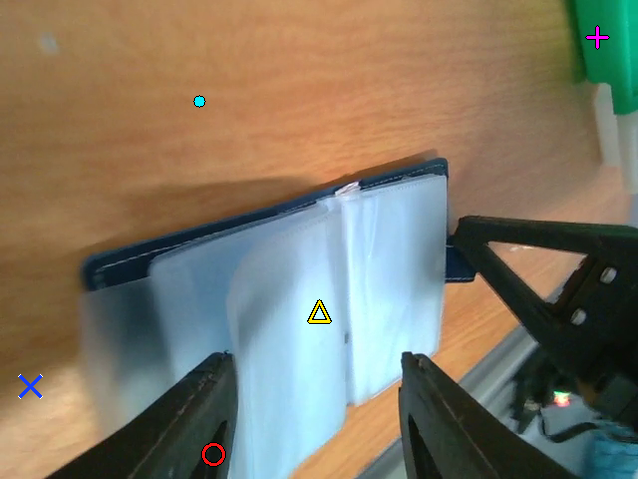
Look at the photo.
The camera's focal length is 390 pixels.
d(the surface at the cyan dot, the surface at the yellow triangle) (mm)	75
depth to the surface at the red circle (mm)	85
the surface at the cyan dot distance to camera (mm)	108
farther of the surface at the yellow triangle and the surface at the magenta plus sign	surface at the magenta plus sign
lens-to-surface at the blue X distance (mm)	95
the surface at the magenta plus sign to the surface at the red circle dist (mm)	329
